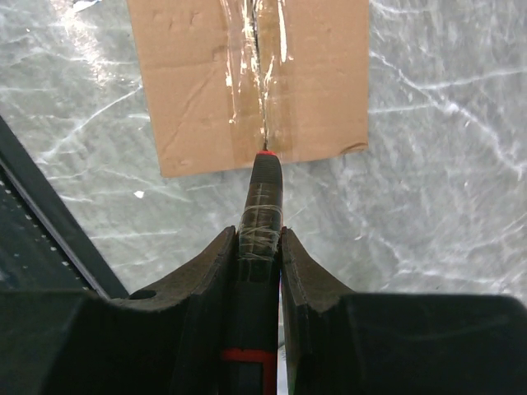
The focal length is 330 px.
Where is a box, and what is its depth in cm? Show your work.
Location: (235, 70)
Opposite edges: (144, 88), (367, 88)
Size in the image = 367 − 144 = 223 px
Real size ≈ 16.0 cm
Depth = focal length × real size ÷ size in the image = 330 × 16.0 ÷ 223 = 23.7 cm
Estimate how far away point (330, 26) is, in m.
0.225
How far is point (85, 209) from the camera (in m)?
0.341
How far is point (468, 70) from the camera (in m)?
0.360
